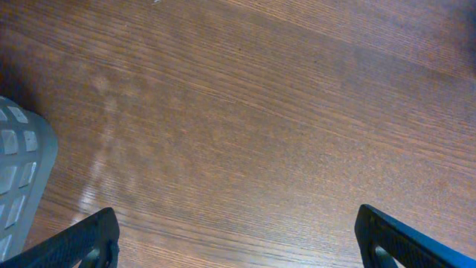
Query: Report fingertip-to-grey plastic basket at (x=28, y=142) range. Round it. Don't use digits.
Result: Twenty-one centimetres.
